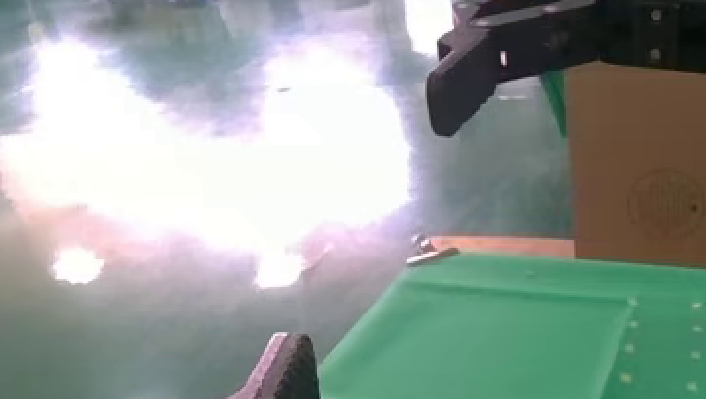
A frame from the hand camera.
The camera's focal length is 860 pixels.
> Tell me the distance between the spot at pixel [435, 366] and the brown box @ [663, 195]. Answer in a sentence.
The distance separating the spot at pixel [435, 366] and the brown box @ [663, 195] is roughly 98.9 cm.
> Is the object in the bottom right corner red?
No, it's green
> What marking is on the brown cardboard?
A faint round stamp-like mark
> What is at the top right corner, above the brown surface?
A black gripper finger
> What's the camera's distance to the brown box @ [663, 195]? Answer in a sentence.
Seen from the camera, the brown box @ [663, 195] lies at a depth of 171.4 cm.
